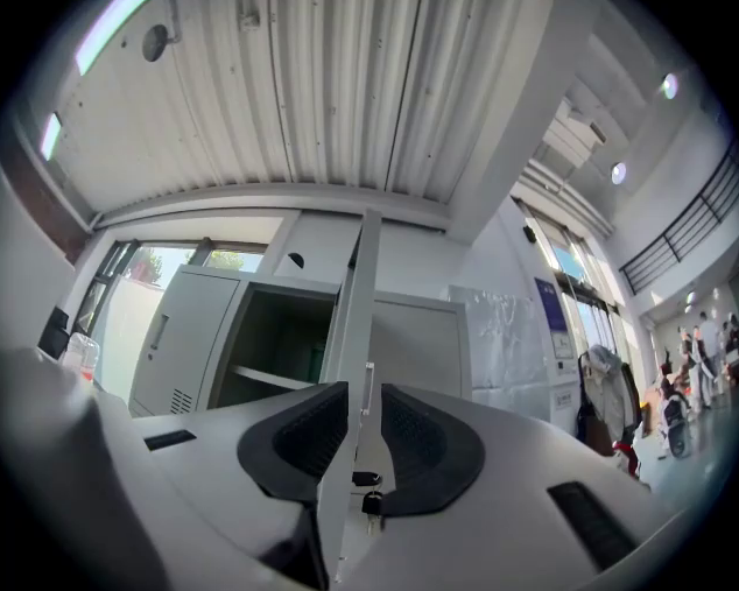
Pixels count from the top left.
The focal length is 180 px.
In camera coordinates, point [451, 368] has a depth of 36 cm.
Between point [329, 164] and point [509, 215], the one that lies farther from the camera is point [509, 215].
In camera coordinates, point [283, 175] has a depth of 113 cm.
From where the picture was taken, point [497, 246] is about 130 cm away.
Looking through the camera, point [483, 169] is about 79 cm away.
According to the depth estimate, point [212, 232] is 125 cm from the camera.
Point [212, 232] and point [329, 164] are 122 cm apart.
